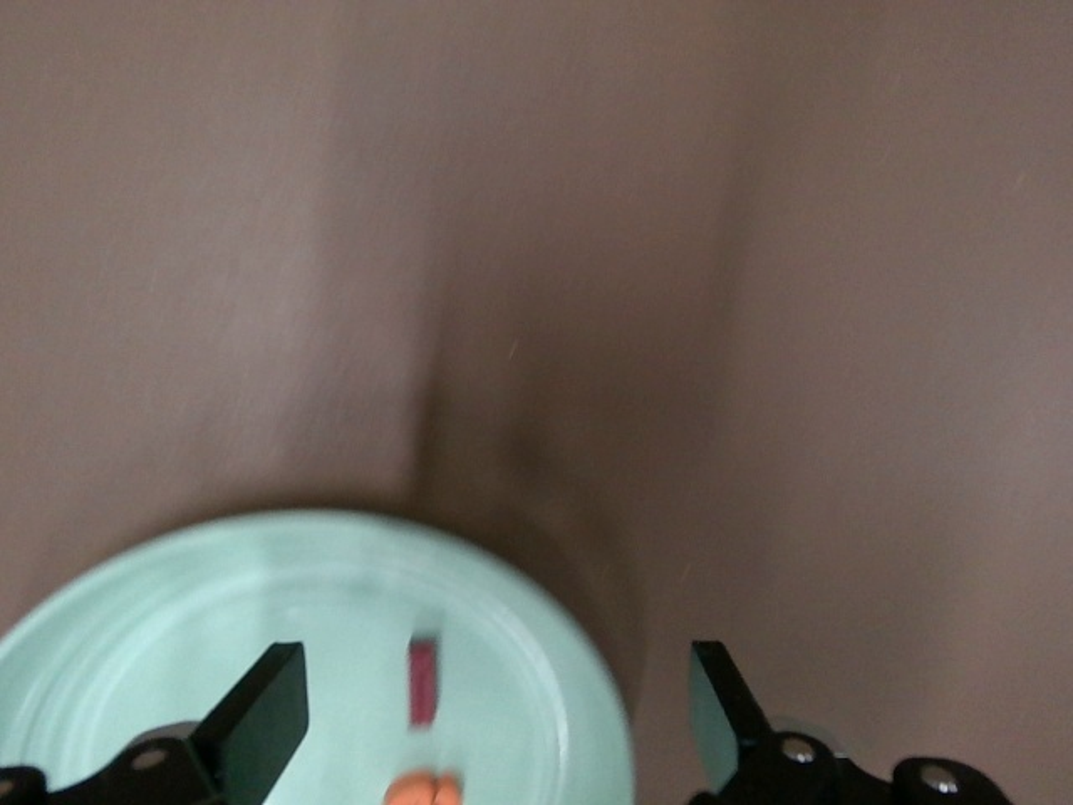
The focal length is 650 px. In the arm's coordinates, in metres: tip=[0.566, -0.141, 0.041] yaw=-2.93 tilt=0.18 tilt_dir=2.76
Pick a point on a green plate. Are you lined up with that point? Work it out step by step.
Green plate: pixel (136, 646)
Where the gripper would land: (492, 603)
Gap right in the picture ~ -0.103 m
Gap up in the picture ~ -0.009 m
Picture right, in the arm's axes = (cos(yaw), sin(yaw)) = (cos(-2.93), sin(-2.93)) = (-0.978, -0.210)
Picture up, in the arm's axes = (-sin(yaw), cos(yaw)) = (0.210, -0.978)
Move = gap right * picture right + gap up * picture up = -0.103 * (-0.978, -0.210) + (-0.009) * (0.210, -0.978) = (0.099, 0.030) m
Goal = tip + move = (0.566, -0.141) + (0.099, 0.030) = (0.665, -0.111) m
Distance to move = sqrt(0.099**2 + 0.030**2) = 0.103 m
Lined up (within 0.02 m)? 0.103 >= 0.02, so no
